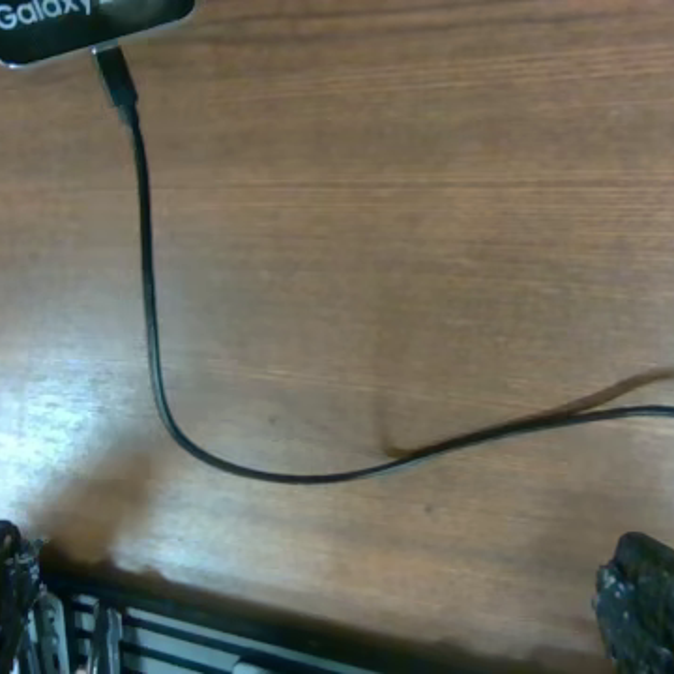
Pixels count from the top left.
Question: Left/right offset of the phone at (34, 30) with respect to the end effector, in centimeters?
Answer: Left: 9.6 centimeters.

Question: How far must I push the gripper forward so the fingertips line up with the phone at (34, 30), in centimeters?
Answer: 15.0 centimeters.

Question: wrist camera: gripper needs up or down to point at the phone at (34, 30)?
Answer: Up.

